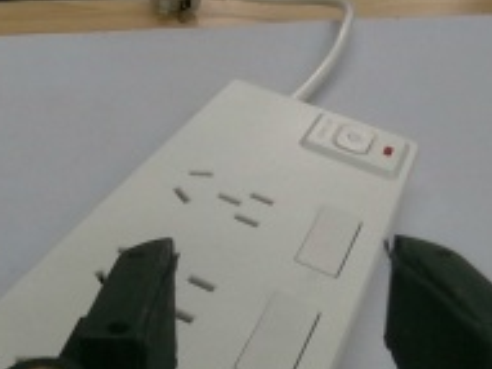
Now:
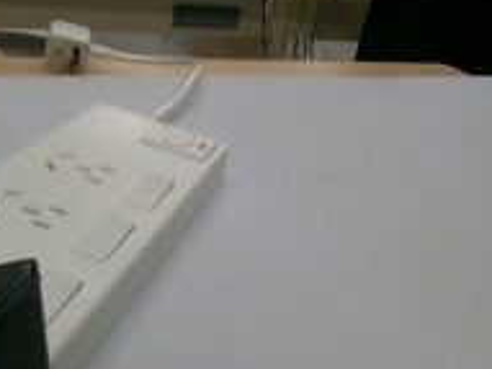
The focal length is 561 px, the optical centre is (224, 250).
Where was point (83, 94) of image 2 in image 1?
[202, 54]
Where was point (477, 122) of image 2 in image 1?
out of view
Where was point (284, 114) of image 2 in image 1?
[463, 77]
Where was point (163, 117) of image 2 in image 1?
[310, 91]
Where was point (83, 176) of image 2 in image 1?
[230, 214]
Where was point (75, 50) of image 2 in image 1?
out of view
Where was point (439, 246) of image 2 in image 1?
out of view
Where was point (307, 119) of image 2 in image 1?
out of view
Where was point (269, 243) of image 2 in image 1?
hidden
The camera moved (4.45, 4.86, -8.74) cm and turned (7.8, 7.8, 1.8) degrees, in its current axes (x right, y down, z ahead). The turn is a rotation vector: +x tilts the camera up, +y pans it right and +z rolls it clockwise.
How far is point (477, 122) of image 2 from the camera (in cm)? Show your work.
Match in image 1: out of view, so can't triangulate
Depth by eye ≈ 51.8 cm
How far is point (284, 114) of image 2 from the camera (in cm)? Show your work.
Match in image 1: (463, 77)
Lens distortion: small
Corrected for the turn = (463, 77) rotated by (-7.8, -7.8, -1.8) degrees = (367, 158)
Shift in x = 367 − 284 = 83 px
Pixels from centre = 367 − 224 = 143 px
Depth = (focal length × move right − pixels from centre × move ahead) / shift = (561 × 4.45 − 143 × (-8.74)) / 83 = (2496.45 − (-1249.82)) / 83 = 3746.27 / 83 = 45.1 cm
